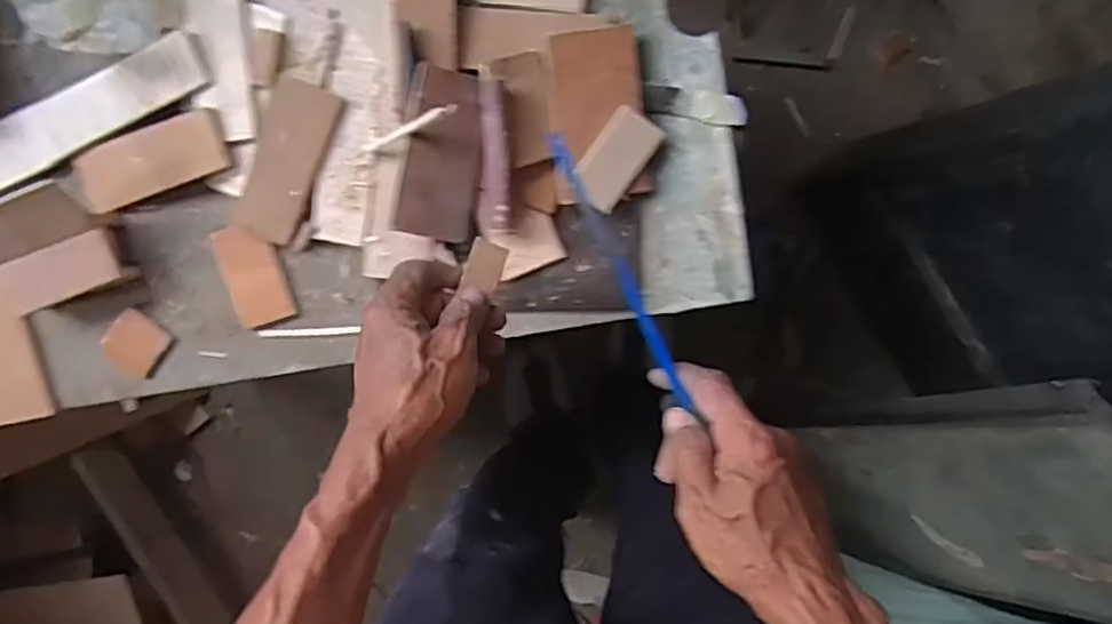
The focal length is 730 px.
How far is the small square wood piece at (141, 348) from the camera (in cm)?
54.3
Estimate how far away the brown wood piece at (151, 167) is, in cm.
51.3
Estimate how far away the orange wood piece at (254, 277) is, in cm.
52.9
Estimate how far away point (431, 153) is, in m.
0.490
